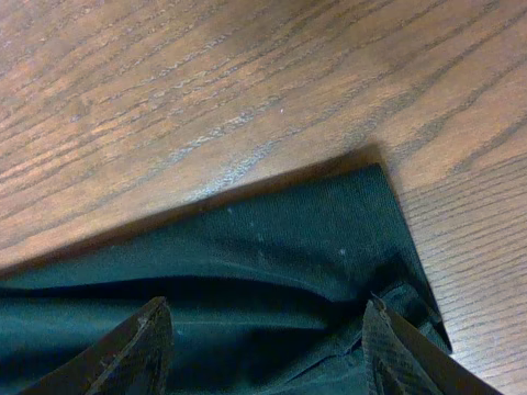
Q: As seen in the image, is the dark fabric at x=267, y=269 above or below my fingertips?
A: Above
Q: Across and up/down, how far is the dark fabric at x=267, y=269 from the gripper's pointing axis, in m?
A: 0.001 m left / 0.048 m down
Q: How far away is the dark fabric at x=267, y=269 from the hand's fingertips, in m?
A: Around 0.102 m
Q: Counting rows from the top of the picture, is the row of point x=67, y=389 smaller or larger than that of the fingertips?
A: Larger
